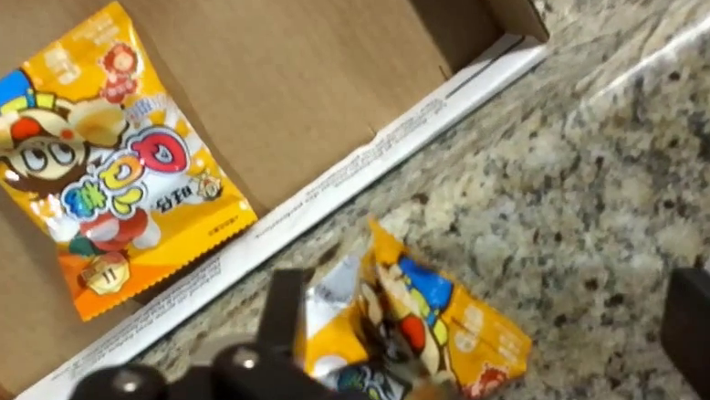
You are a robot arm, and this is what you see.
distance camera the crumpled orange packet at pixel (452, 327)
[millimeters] 223mm.
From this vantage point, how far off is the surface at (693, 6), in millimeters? About 247mm from the camera.
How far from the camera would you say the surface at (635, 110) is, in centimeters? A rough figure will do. The depth is 23cm.
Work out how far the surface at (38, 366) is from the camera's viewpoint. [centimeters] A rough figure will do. The depth is 34cm.
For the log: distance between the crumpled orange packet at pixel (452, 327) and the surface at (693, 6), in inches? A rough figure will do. roughly 6in
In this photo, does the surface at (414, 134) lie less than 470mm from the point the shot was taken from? Yes
